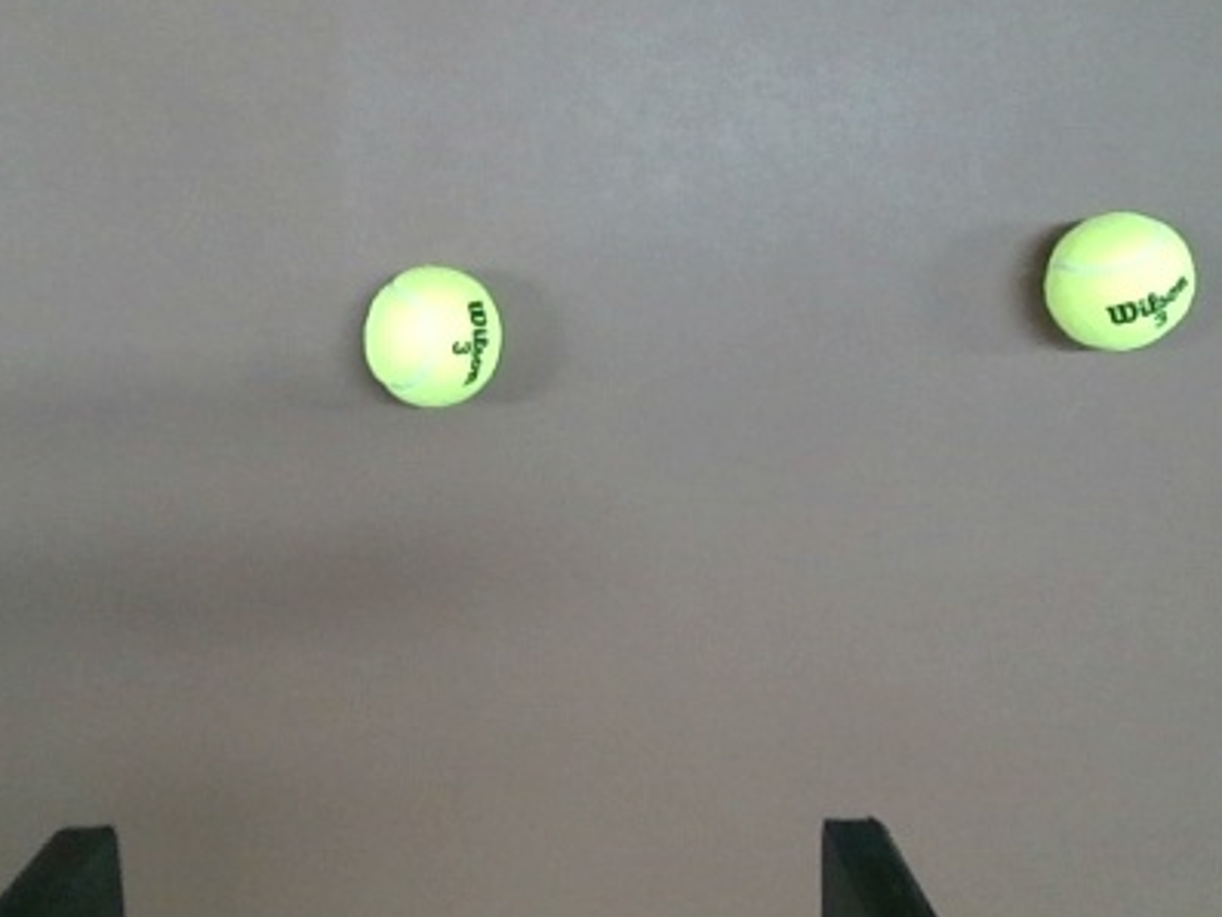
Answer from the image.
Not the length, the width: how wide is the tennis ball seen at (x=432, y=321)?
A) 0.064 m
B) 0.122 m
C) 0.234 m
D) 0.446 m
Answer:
A)
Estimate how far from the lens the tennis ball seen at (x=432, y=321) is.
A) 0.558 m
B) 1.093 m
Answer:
A)
